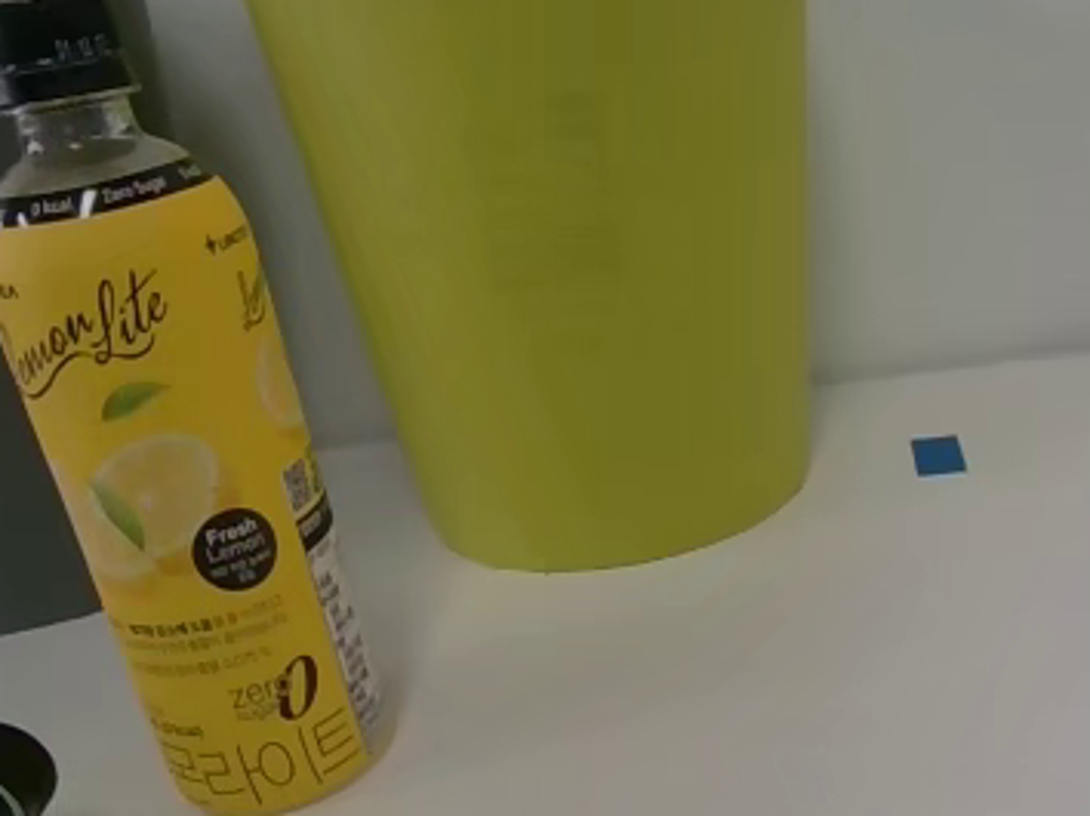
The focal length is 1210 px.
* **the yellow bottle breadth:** 6.1cm.
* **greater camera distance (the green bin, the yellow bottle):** The green bin.
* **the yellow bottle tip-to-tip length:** 20.4cm.
